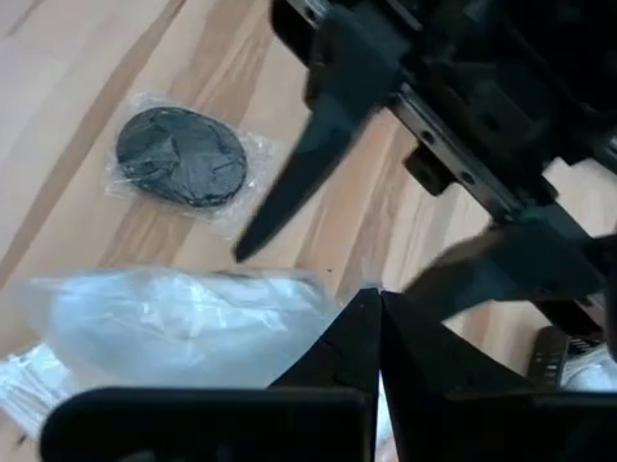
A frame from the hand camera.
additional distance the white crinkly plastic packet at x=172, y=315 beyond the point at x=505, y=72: 0.172 metres
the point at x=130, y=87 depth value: 0.343 metres
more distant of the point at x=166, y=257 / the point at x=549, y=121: The point at x=166, y=257
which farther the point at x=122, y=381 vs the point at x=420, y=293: The point at x=122, y=381
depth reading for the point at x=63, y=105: 0.325 metres
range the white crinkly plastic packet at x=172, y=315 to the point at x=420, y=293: 0.217 metres
